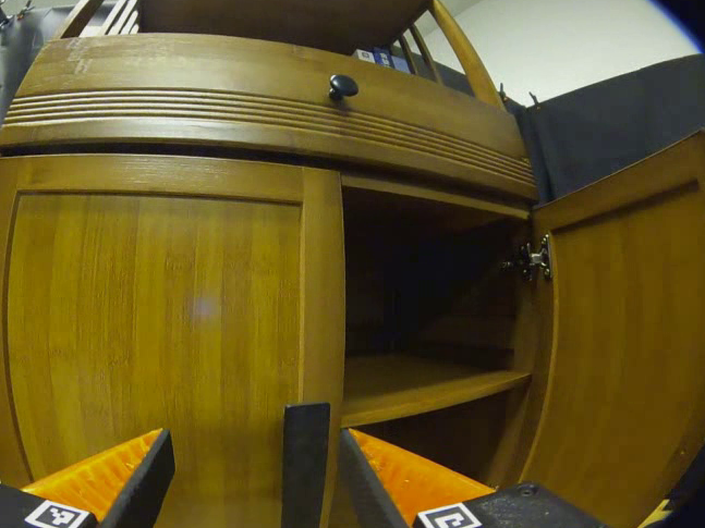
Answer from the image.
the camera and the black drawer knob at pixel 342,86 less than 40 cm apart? Yes.
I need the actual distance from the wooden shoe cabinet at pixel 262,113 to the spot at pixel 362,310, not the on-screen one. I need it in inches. 19 in.
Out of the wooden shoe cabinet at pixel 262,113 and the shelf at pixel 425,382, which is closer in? The wooden shoe cabinet.
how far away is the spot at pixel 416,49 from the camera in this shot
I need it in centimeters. 62 cm.
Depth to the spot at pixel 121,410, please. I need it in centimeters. 16 cm.
